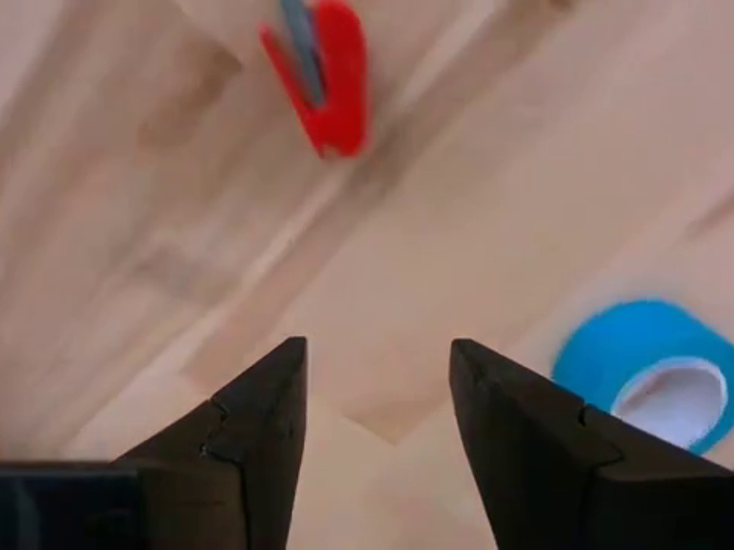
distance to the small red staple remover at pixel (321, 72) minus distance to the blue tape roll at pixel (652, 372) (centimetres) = -4.3
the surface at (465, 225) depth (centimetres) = 16.8
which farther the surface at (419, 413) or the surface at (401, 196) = surface at (419, 413)
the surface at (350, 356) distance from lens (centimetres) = 18.4
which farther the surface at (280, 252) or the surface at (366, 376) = surface at (366, 376)
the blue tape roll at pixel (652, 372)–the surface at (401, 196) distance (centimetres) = 10.3
